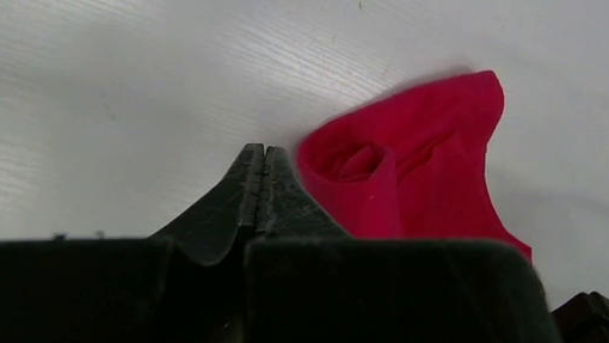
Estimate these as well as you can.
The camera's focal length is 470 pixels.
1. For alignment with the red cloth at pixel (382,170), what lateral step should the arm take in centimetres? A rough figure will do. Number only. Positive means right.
+7
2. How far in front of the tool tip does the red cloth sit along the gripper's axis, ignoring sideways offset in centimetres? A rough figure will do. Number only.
6
